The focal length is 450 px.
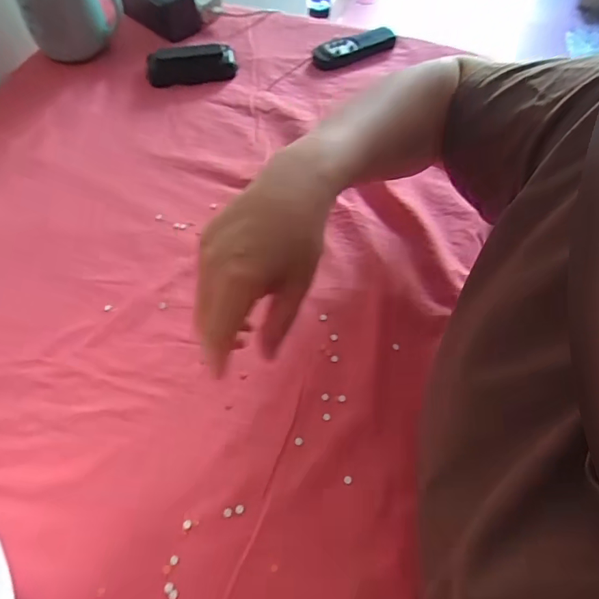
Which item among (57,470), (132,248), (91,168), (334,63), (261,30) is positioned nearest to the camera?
(57,470)

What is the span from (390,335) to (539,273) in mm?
152

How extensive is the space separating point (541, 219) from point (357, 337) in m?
0.17

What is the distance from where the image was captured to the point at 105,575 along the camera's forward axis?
0.29 metres

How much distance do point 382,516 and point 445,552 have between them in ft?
0.18

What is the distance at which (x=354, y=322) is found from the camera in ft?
1.27

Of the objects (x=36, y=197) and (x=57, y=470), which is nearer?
(x=57, y=470)

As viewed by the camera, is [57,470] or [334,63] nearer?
[57,470]

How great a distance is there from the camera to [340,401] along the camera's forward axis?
0.34 m

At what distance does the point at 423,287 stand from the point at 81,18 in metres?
0.53

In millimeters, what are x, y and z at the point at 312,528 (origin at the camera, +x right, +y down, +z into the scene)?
(8, 150, 297)

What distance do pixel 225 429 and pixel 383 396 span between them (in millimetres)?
122

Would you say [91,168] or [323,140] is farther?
[91,168]

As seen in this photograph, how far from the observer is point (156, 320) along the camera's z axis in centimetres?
38.5

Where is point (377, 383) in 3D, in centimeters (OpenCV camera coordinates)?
(6.1, 6.6, 35.2)

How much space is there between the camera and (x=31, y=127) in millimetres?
503

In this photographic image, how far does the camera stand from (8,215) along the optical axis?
1.462ft

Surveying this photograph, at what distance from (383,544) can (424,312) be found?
0.18m

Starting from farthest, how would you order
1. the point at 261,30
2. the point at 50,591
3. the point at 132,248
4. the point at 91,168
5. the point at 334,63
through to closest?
the point at 261,30
the point at 334,63
the point at 91,168
the point at 132,248
the point at 50,591

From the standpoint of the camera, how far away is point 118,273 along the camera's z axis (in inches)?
16.13

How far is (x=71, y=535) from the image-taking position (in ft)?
0.98

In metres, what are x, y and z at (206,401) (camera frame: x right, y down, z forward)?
(-0.071, 0.078, 0.346)

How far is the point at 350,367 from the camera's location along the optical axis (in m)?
0.36
